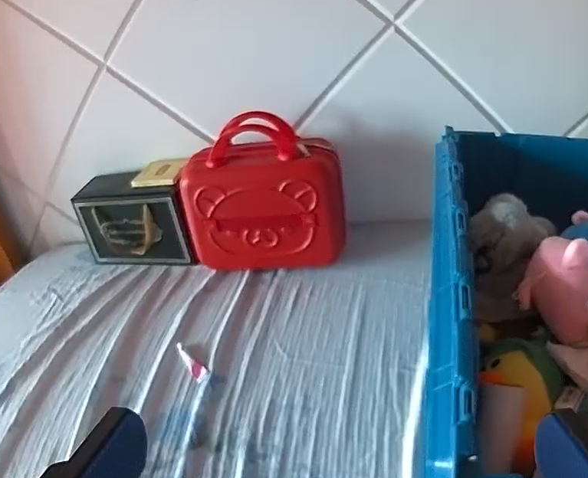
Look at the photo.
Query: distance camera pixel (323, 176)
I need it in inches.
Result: 33.0 in
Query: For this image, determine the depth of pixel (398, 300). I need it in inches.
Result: 33.4 in
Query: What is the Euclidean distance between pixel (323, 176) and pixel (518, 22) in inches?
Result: 19.5 in
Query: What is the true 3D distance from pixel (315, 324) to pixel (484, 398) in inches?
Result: 17.7 in
